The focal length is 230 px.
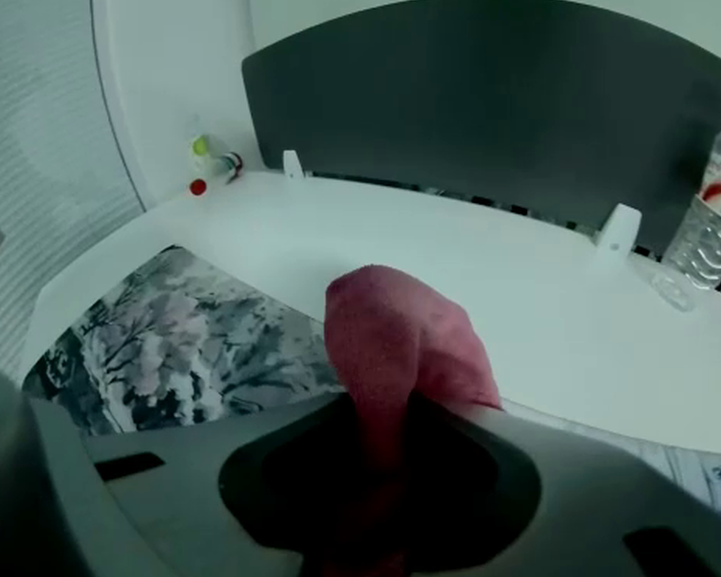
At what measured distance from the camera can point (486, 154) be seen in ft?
0.747

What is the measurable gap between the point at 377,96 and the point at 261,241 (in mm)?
242

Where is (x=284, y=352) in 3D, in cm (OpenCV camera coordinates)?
(-5.1, 4.3, 15.4)

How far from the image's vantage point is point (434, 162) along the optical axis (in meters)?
0.272

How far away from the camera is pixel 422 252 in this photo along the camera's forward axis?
221 mm

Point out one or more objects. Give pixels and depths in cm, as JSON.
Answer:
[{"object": "cloth", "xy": [394, 335], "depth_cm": 10.6}]

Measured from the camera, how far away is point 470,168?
0.250 meters

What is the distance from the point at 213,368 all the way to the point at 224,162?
0.529m

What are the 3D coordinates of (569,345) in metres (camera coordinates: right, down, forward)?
(0.144, 0.042, 0.125)

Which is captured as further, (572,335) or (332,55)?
(332,55)

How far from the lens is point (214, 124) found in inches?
21.24

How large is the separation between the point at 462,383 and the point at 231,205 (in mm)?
441

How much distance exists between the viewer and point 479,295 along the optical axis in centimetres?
17.1

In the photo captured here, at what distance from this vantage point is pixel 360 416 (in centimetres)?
10.0

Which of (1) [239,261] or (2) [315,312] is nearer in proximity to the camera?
(2) [315,312]

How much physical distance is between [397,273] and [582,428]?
13.9 centimetres

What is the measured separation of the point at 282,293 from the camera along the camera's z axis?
19.7 centimetres

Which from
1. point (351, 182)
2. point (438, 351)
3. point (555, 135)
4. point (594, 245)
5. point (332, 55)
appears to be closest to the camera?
point (438, 351)
